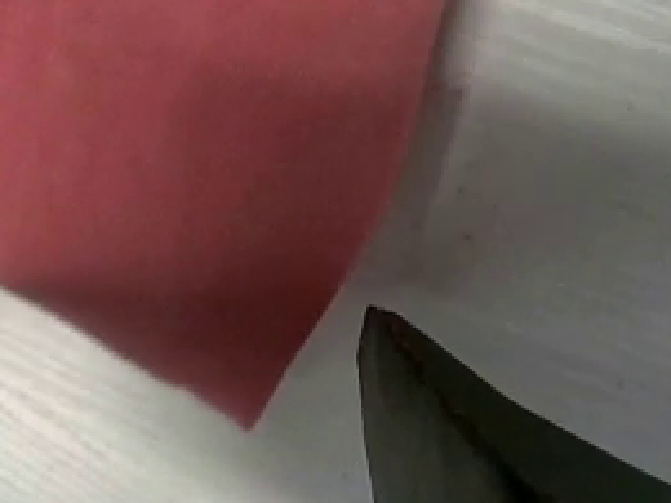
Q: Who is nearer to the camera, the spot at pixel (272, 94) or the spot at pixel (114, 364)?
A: The nearer one is the spot at pixel (272, 94).
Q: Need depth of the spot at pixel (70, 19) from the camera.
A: Close to 6.1 in.
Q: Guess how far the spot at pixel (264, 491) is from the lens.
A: About 7.5 in.
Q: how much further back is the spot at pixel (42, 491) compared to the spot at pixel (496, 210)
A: Approximately 3.3 in.
